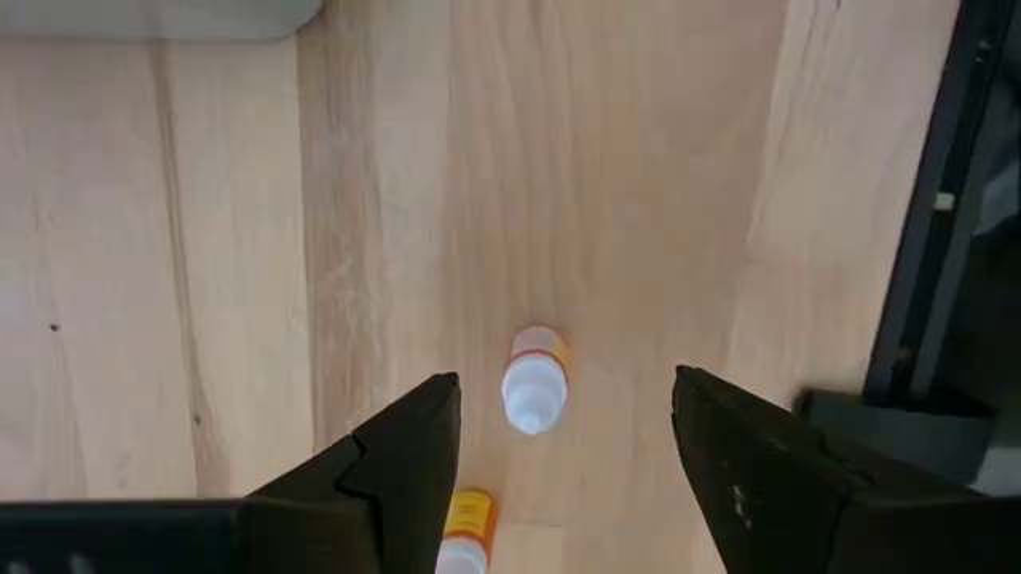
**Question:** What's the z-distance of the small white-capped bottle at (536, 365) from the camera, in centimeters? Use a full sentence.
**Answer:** The estimated depth of the small white-capped bottle at (536, 365) from the camera is 13.7 cm.

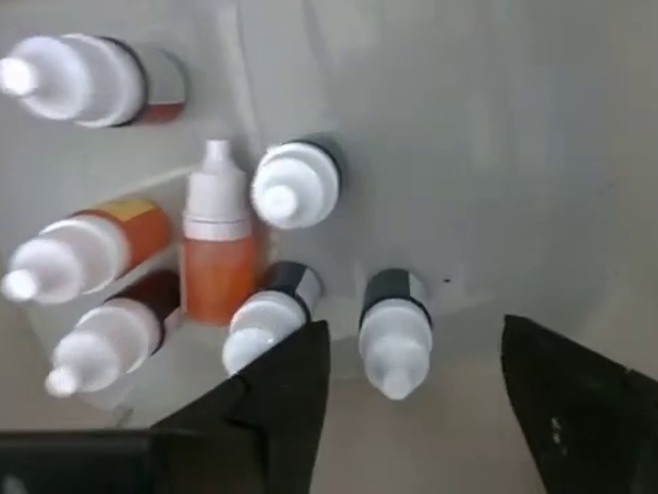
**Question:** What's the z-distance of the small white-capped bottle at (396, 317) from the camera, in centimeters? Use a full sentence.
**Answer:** The estimated depth of the small white-capped bottle at (396, 317) from the camera is 10.6 cm.

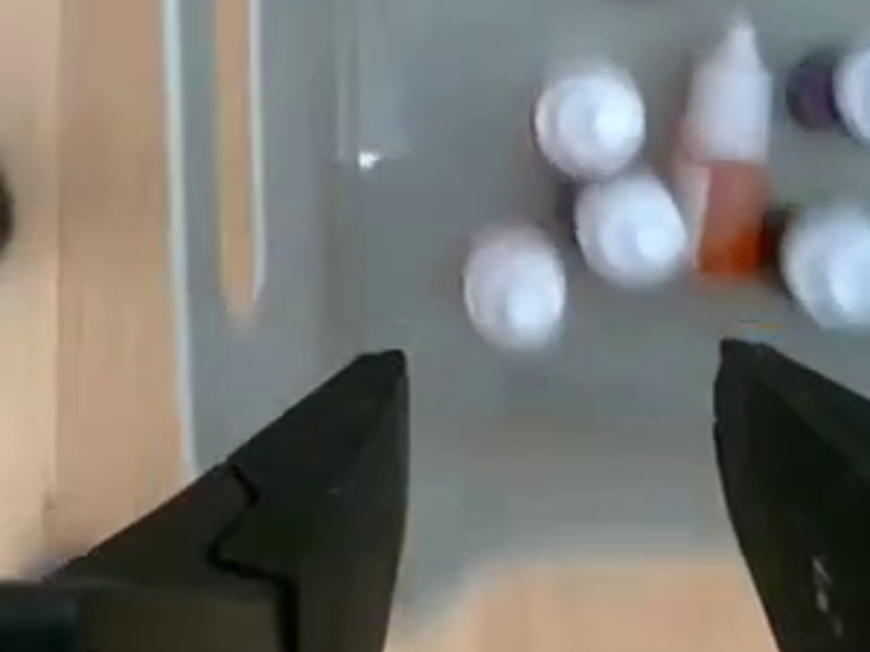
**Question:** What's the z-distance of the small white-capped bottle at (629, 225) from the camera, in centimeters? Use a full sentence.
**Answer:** The estimated depth of the small white-capped bottle at (629, 225) from the camera is 15.8 cm.

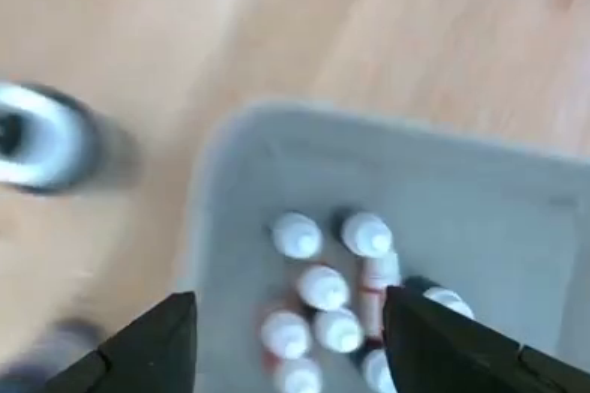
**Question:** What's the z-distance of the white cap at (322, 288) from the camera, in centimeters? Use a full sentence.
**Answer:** The estimated depth of the white cap at (322, 288) from the camera is 19.5 cm.

